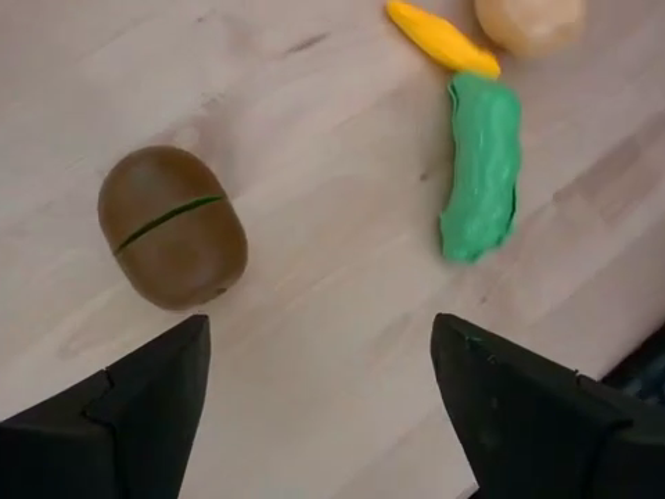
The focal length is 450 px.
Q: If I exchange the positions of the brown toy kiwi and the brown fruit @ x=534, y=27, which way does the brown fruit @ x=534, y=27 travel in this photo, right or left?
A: Left
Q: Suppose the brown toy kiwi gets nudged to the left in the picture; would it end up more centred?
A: No
